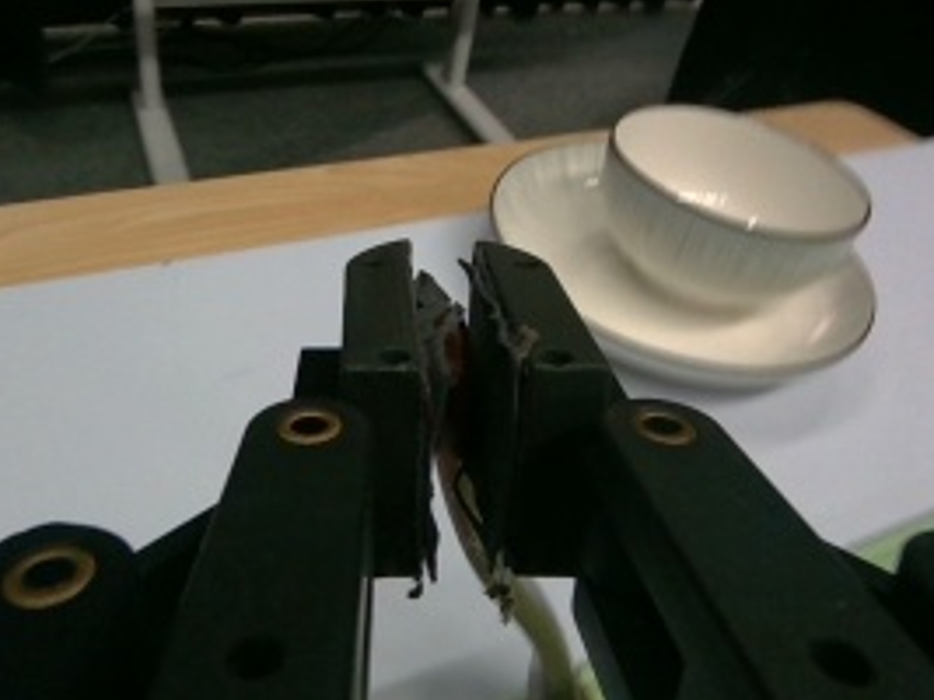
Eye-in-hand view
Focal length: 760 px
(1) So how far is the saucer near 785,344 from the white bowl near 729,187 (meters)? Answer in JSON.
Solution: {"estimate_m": 0.089}
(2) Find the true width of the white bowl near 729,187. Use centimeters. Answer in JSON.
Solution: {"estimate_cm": 10.7}
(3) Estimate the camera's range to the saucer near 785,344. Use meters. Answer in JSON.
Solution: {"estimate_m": 0.336}
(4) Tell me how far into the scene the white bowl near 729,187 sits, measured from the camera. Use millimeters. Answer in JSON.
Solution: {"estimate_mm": 382}
